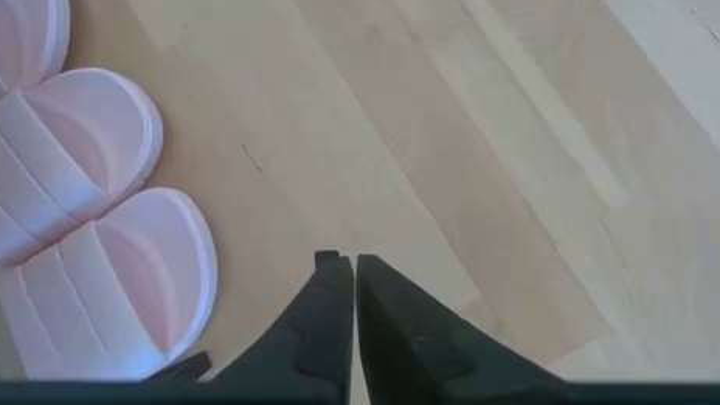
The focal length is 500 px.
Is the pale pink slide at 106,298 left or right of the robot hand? left
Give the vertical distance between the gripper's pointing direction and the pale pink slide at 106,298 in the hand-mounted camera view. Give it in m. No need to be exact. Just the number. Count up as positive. -0.10
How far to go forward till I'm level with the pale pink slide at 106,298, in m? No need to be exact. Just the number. 0.15
